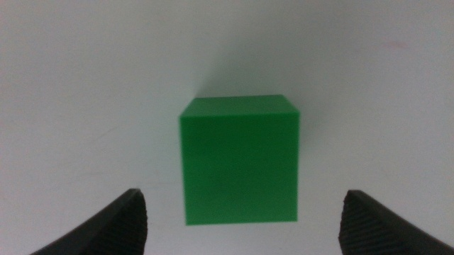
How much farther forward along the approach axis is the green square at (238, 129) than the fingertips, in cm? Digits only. 2.8
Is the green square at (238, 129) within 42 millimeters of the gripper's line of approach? Yes.
